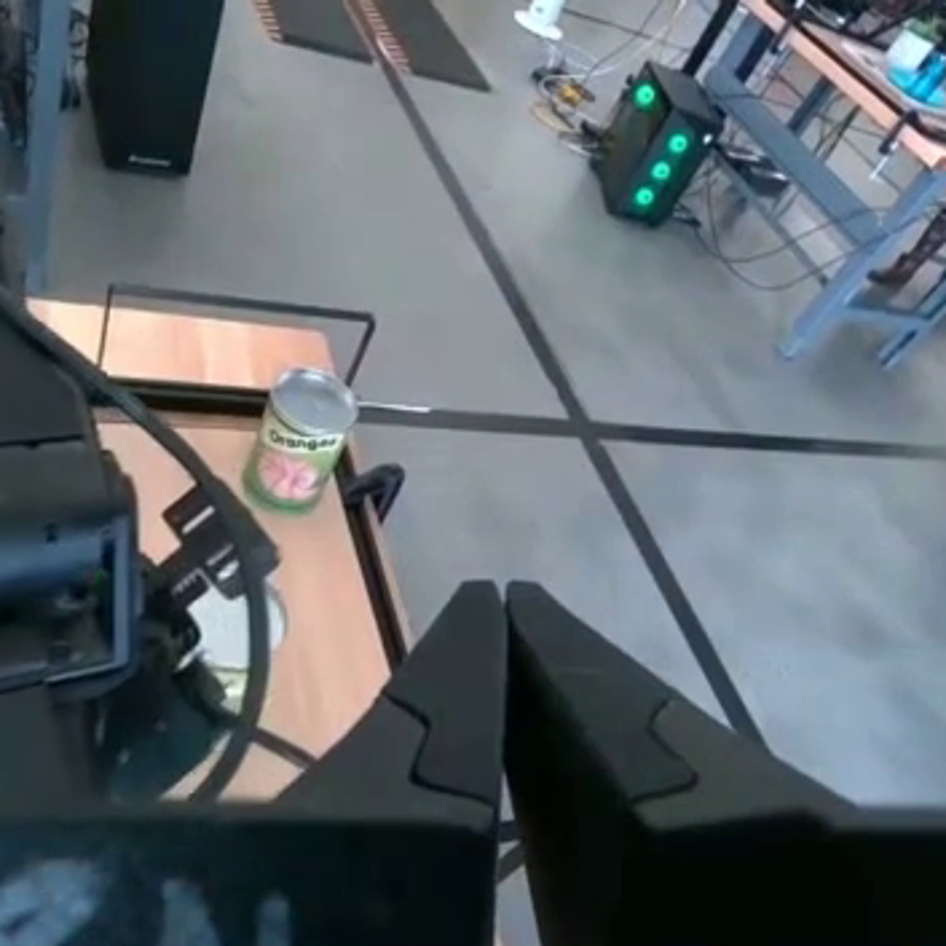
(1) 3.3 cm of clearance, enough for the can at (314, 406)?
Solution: no
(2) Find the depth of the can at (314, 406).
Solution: about 66.2 cm
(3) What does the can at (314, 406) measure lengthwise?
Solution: about 11.2 cm
